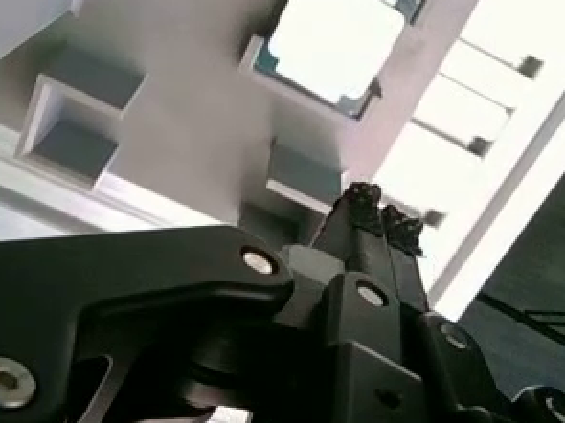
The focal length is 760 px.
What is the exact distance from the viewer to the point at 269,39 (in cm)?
30.5

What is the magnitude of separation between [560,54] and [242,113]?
0.136 metres

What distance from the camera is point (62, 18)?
0.320 m

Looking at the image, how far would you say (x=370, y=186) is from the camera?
0.585ft

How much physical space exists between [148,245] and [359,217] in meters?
0.066

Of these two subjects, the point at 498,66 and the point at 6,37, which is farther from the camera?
the point at 498,66

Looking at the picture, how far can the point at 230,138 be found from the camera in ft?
1.113

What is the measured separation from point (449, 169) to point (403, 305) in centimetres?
22.5

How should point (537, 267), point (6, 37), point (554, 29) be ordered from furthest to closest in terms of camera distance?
point (537, 267), point (554, 29), point (6, 37)

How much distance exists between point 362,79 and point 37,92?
12.4cm

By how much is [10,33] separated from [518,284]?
48.31 inches

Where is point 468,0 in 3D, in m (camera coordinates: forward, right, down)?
(0.308, 0.074, -0.083)

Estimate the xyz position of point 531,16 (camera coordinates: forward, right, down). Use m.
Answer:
(0.316, 0.102, -0.079)

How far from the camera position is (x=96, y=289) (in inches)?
3.64

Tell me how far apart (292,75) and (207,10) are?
0.141 ft

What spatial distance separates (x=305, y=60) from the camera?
1.006 ft

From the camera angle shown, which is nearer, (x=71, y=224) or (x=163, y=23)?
(x=163, y=23)

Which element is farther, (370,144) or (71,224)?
(71,224)

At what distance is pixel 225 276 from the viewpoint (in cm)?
10.7

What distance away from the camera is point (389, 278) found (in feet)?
0.464

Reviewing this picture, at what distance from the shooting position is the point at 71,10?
317 mm

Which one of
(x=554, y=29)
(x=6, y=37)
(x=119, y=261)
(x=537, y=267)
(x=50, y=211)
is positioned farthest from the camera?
(x=537, y=267)

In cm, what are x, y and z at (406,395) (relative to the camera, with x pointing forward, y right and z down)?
(9.5, 1.6, 2.3)
